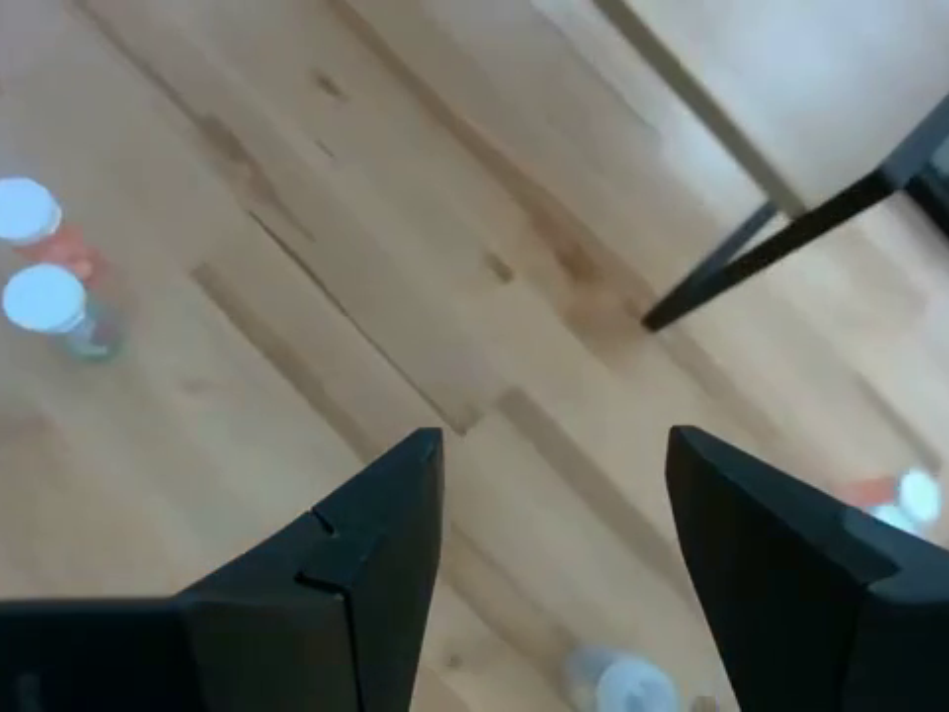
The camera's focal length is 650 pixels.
Operator: Which is closer to the hand's fingertips, the matt white plastic cap at (x=920, y=487) or the bottle at (x=46, y=303)?
Robot: bottle
